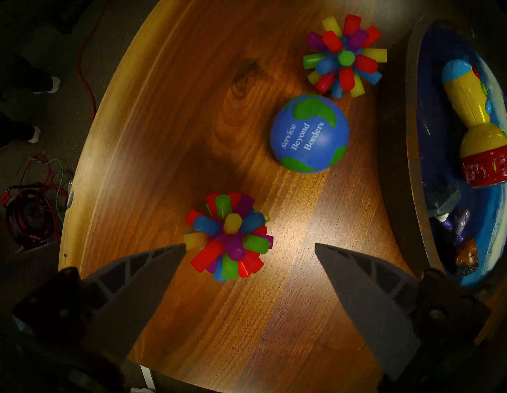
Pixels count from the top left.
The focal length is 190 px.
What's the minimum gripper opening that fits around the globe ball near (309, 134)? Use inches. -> I'd say 2.4 in.
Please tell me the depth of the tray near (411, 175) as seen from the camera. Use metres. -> The tray near (411, 175) sits about 0.152 m away.
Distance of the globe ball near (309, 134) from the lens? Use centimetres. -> Somewhere near 13.2 cm.
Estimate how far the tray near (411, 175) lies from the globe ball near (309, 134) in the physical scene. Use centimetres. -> Estimated: 10.5 cm.
